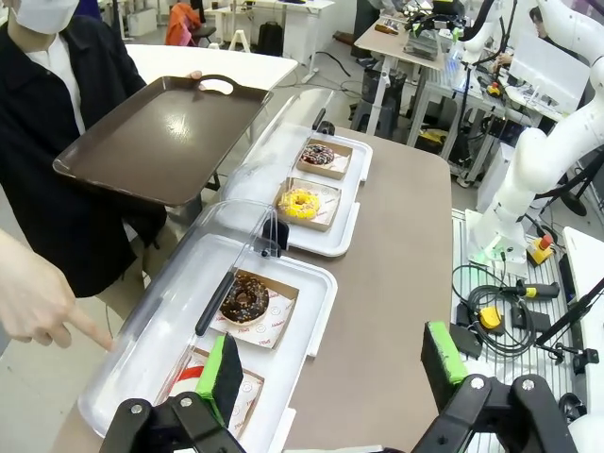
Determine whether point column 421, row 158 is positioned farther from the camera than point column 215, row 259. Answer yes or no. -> Yes
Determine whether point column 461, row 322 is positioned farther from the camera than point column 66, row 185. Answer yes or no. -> Yes
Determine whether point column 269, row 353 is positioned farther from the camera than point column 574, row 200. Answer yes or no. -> No
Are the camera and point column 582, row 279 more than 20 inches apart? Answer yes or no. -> Yes
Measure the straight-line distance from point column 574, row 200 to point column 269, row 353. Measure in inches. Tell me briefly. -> 132.9 inches
